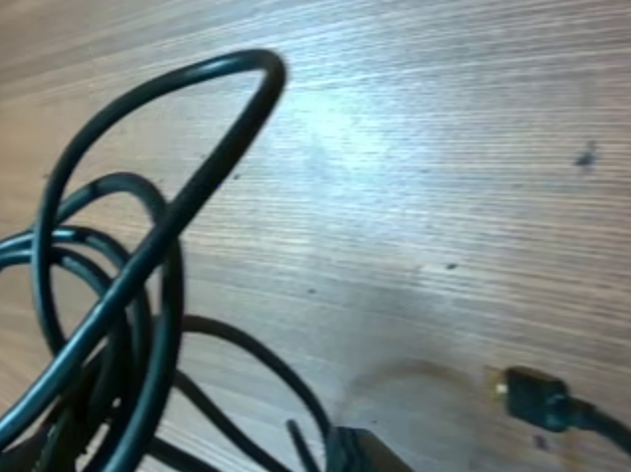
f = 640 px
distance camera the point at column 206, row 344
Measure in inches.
Approximately 15.9 inches
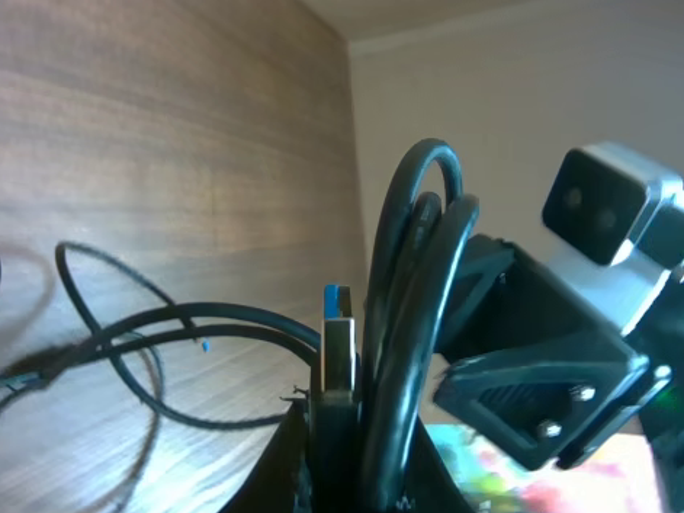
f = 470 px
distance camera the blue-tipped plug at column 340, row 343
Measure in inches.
Approximately 3.0 inches
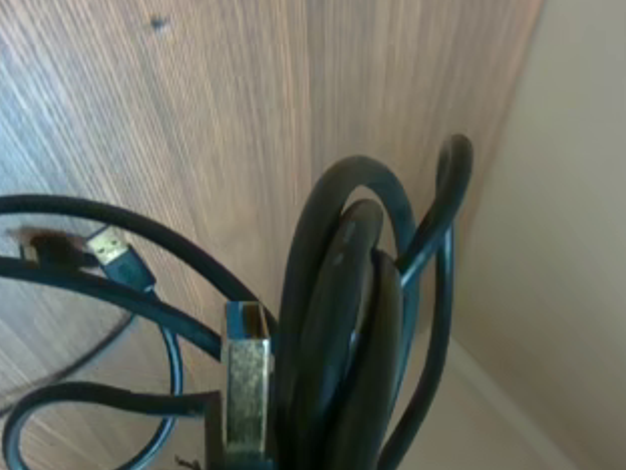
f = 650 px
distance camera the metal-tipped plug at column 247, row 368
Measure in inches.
Approximately 2.9 inches
